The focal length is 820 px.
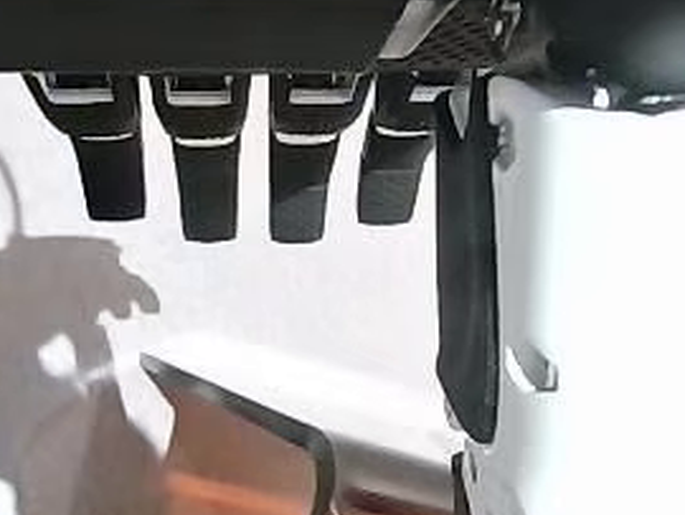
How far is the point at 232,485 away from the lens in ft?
2.026

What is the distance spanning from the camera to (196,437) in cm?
61.5

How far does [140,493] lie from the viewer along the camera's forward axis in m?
0.589

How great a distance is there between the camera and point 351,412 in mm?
688

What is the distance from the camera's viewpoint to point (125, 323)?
603mm

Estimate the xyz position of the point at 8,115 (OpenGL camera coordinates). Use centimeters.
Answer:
(-25.0, 10.7, -58.5)

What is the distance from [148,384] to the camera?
1.984 feet

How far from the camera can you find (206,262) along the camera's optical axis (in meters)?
0.642

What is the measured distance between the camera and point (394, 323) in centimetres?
72.0

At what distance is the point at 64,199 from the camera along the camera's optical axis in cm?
59.5
